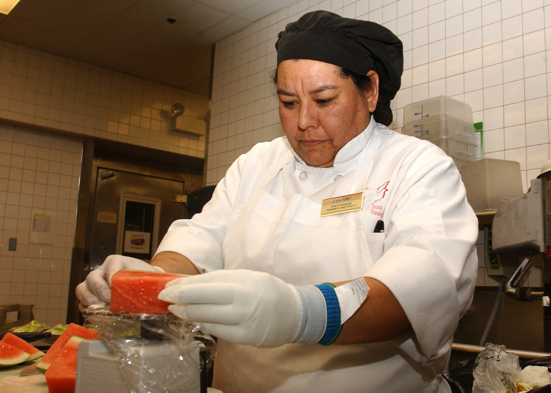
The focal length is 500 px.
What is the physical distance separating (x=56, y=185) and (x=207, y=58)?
193 centimetres

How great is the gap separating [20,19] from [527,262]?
13.7 ft

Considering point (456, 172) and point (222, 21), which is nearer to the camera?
point (456, 172)

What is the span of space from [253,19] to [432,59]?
173 centimetres

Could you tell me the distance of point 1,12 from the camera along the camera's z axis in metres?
3.88

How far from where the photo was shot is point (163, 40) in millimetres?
4430

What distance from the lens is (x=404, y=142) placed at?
1.41 m

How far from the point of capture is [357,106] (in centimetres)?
146

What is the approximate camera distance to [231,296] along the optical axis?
0.78 m

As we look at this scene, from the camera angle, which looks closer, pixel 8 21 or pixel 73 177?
pixel 8 21

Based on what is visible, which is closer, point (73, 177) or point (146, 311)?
point (146, 311)

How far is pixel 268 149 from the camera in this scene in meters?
1.71

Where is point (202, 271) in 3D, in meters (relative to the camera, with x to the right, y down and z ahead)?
(-0.22, 0.22, 1.48)

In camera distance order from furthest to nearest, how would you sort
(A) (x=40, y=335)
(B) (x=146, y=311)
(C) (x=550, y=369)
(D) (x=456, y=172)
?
1. (A) (x=40, y=335)
2. (C) (x=550, y=369)
3. (D) (x=456, y=172)
4. (B) (x=146, y=311)

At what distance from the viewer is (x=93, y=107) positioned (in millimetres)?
5009

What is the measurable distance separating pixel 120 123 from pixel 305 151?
13.3ft

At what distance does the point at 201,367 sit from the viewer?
34.2 inches

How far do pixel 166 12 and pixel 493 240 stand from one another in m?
3.01

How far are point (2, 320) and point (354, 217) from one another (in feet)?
9.04

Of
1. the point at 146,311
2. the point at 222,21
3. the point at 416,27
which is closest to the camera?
the point at 146,311

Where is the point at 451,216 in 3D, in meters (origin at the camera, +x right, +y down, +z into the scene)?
(0.41, 0.05, 1.15)

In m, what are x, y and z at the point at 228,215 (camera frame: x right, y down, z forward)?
(-0.16, 0.06, 1.64)

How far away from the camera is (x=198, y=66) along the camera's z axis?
5016mm
